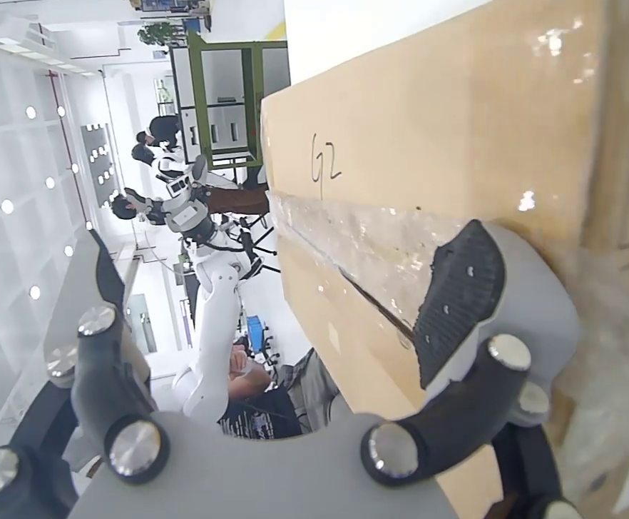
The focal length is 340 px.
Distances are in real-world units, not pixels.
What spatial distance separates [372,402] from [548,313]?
17.3 centimetres

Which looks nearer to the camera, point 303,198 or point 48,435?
point 48,435

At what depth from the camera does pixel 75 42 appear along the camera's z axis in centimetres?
505.8

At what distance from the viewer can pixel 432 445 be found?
6.2 cm

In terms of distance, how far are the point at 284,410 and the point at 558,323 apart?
1123 mm

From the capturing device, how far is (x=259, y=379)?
1.156 metres

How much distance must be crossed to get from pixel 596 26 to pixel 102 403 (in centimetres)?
12.2

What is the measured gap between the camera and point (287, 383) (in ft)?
3.890

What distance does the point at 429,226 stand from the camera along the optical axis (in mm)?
129

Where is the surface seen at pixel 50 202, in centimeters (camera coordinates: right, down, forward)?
(-456.7, -93.8, 527.4)

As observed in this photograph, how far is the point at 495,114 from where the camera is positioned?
0.090 metres

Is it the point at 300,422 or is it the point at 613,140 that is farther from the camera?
the point at 300,422

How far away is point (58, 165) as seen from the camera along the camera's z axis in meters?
5.454

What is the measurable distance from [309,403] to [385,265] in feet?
3.429

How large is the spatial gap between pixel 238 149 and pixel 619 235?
2.136 m

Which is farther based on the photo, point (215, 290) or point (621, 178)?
point (215, 290)

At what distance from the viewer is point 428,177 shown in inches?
4.78

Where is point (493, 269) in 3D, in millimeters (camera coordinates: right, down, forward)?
(40, 2, 80)

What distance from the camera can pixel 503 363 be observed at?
0.071m

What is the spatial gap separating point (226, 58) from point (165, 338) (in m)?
5.491

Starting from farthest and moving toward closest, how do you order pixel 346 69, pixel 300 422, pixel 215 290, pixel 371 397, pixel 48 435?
pixel 300 422
pixel 215 290
pixel 371 397
pixel 346 69
pixel 48 435

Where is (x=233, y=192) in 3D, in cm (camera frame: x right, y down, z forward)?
(-79.8, -63.7, 318.1)

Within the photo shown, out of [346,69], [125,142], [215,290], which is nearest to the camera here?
[346,69]
